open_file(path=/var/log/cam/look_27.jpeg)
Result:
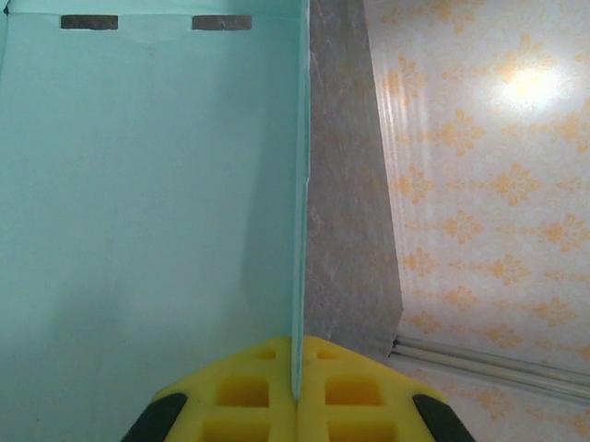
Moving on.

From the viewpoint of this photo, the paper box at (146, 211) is 13.7cm away.
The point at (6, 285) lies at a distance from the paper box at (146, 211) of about 5.6cm.
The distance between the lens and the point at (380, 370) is 7.2cm.
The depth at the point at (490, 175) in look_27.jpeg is 45.6cm.
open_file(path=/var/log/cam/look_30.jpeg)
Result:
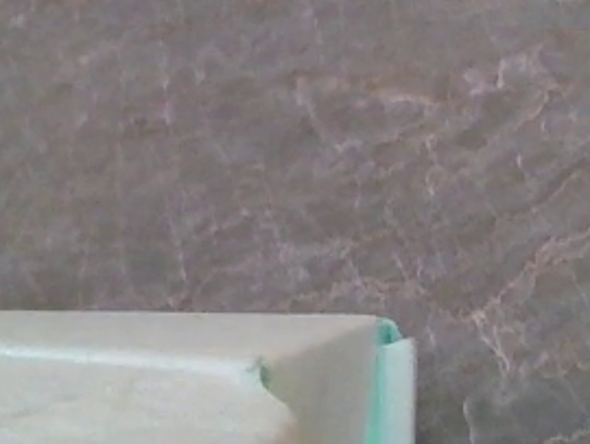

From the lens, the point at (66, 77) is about 30.4cm away.
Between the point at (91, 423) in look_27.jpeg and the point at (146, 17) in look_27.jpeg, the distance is 16.0cm.
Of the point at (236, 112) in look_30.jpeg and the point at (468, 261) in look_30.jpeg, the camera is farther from the point at (236, 112) in look_30.jpeg.
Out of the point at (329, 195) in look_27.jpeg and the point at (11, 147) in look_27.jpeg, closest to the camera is the point at (11, 147) in look_27.jpeg.
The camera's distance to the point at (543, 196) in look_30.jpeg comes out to 24.9cm.
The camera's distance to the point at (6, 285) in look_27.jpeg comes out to 13.0cm.
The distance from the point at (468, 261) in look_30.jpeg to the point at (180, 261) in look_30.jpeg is 8.6cm.
